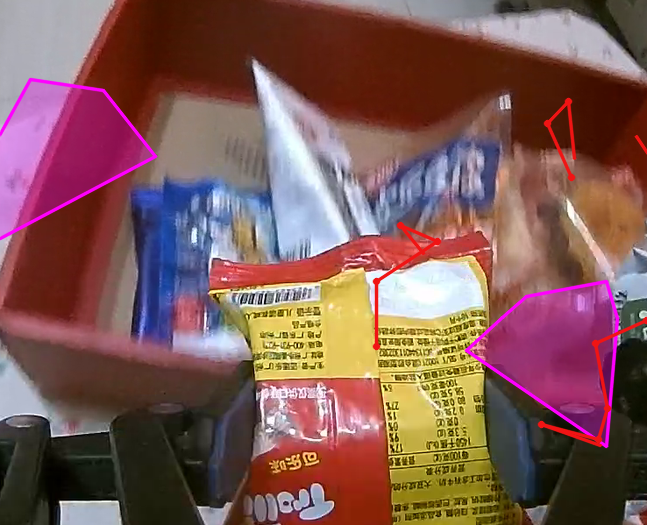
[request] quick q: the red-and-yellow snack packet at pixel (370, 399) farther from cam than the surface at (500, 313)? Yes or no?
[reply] No
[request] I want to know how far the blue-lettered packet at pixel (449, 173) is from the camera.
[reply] The camera is 0.266 m from the blue-lettered packet at pixel (449, 173).
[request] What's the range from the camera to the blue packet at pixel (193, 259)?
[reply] Roughly 0.250 m.
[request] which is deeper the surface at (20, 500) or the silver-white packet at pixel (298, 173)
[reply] The silver-white packet at pixel (298, 173), by depth.
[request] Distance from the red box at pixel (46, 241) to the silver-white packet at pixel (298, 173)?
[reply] Best guess: 0.102 m.
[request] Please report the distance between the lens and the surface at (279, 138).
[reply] 0.266 m from the camera.
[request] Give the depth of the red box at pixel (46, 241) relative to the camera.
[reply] Its depth is about 0.226 m.
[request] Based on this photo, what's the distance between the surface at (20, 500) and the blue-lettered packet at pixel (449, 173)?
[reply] Best guess: 0.224 m.
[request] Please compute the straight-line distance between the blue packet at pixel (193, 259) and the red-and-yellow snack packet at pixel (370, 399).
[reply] About 0.125 m.
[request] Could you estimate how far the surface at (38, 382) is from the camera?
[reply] Maybe 0.234 m.
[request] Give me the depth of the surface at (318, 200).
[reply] Roughly 0.252 m.
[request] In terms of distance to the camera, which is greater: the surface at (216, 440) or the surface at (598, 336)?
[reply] The surface at (598, 336), it's more distant.
